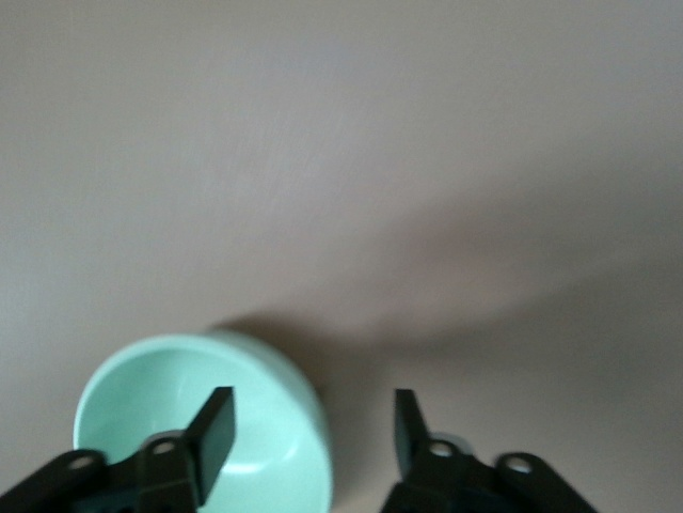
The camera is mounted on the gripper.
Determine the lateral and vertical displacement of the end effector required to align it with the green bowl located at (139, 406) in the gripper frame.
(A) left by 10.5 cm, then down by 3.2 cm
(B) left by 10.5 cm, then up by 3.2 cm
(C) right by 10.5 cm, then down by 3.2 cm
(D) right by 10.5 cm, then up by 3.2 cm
(A) left by 10.5 cm, then down by 3.2 cm
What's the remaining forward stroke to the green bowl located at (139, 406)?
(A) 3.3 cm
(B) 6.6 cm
(B) 6.6 cm
